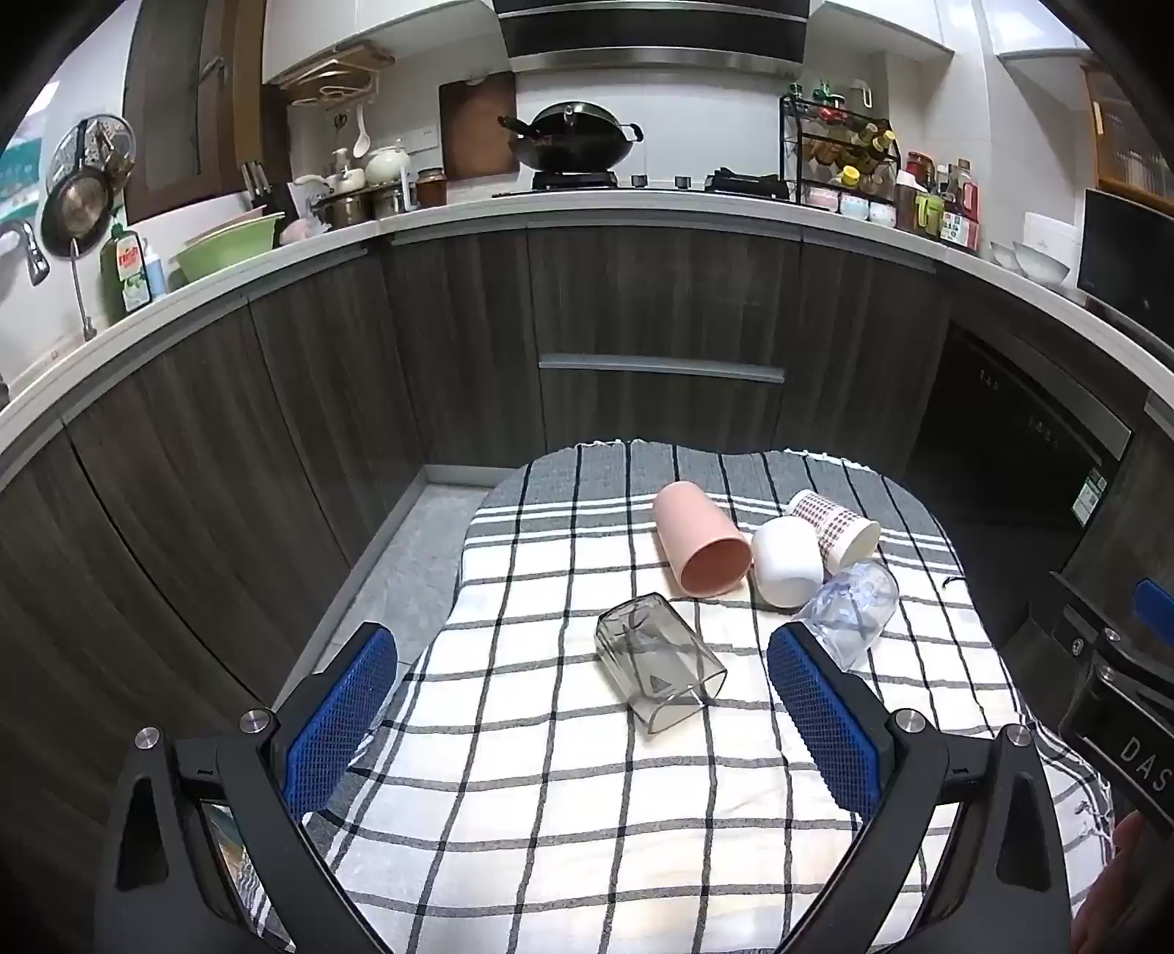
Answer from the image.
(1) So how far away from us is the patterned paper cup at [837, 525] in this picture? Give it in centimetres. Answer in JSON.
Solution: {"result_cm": 39}
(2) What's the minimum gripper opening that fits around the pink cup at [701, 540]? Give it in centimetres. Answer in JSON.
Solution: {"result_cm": 7}
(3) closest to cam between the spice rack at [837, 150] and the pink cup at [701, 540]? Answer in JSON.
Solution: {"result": "pink cup"}
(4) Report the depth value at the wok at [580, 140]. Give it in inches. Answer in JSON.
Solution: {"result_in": 33}
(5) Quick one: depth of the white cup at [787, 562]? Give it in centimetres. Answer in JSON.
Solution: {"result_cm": 37}
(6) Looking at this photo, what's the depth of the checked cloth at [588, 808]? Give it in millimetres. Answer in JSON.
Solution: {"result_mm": 261}
